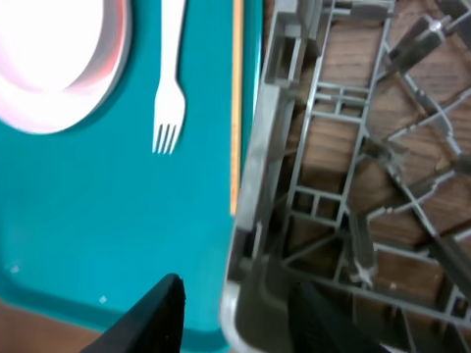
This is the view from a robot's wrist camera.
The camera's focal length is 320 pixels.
The arm's lateral step to align the jaws with the white fork @ (169, 98) is 5.3 centimeters left.
Measured along the approach axis, the fingertips are short of the white plate @ (37, 112) by 22.0 centimeters.
The up/down move of the end effector in its own frame that lines it up with the white plate @ (37, 112) is 0.2 centimeters up.
I need to move sideways to line up with the white plate @ (37, 112), and the move is 18.5 centimeters left.
Only counting the approach direction, the white fork @ (169, 98) is forward of the fingertip plane by 18.2 centimeters.
